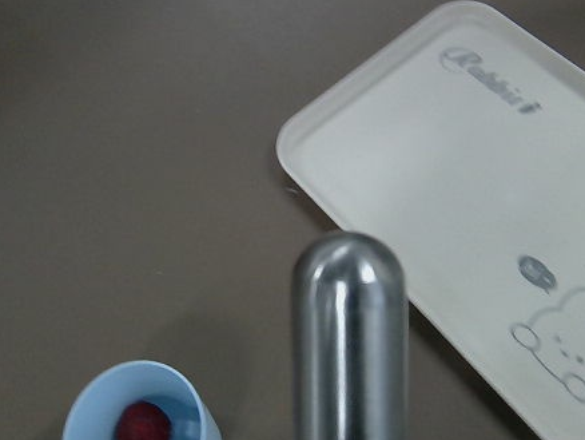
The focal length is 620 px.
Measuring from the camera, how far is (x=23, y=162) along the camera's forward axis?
0.509 m

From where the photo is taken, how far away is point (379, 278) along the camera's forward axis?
0.326 ft

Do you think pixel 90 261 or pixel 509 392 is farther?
pixel 90 261

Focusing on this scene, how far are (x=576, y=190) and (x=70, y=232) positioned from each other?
37.4 cm

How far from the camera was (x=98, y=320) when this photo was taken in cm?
44.0

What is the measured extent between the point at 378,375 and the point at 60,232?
42.3cm

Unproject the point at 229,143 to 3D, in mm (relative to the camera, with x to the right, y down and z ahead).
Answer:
(-51, -61, 491)

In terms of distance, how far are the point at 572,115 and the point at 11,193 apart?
441 mm

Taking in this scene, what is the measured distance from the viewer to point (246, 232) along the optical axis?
0.456 metres

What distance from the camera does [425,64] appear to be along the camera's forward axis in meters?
0.499

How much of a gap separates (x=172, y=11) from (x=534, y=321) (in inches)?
15.87

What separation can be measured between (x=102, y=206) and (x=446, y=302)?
0.879ft

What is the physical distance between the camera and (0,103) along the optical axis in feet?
1.770

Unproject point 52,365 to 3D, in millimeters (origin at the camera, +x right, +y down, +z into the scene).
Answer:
(-166, 101, 430)

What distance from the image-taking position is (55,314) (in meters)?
0.446

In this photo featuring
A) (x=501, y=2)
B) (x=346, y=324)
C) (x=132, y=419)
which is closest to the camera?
(x=346, y=324)

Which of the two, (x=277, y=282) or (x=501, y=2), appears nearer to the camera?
(x=277, y=282)

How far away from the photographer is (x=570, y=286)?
0.406 metres

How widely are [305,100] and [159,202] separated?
0.466ft

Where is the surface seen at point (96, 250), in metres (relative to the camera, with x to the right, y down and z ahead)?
(-0.147, 0.023, 0.464)

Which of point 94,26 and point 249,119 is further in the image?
point 94,26

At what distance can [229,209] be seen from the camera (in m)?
0.465

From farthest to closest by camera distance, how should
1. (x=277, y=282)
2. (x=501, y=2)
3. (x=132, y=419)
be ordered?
(x=501, y=2), (x=277, y=282), (x=132, y=419)
